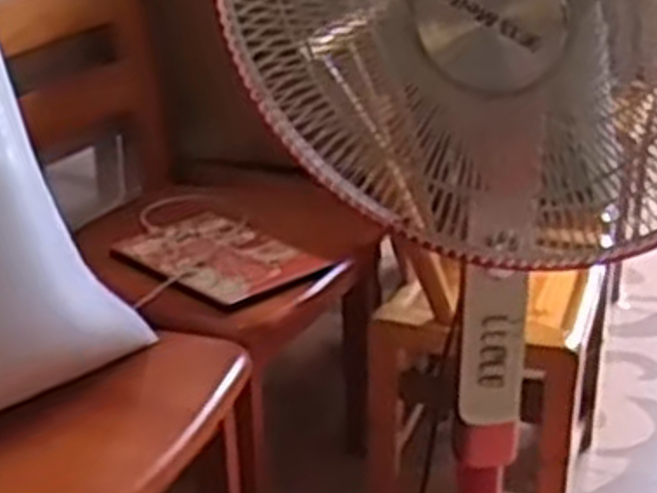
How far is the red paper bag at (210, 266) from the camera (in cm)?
146.7
